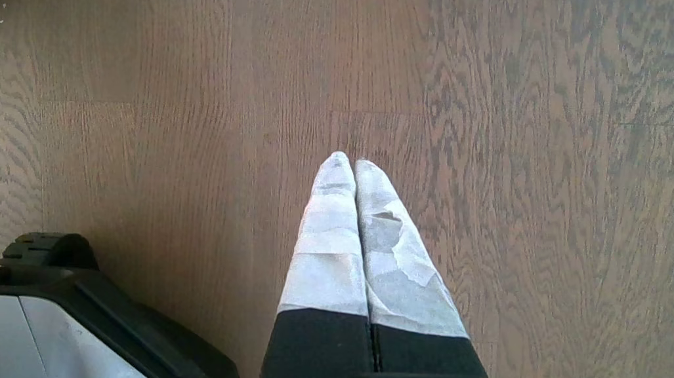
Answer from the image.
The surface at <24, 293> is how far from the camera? 326 millimetres.
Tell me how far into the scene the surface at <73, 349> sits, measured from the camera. 333 millimetres.
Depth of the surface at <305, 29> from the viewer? 569 millimetres.
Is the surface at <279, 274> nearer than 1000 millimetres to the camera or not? Yes.
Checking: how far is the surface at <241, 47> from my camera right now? 566 millimetres.
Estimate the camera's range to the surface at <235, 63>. 568 millimetres.
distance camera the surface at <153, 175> 575 millimetres.
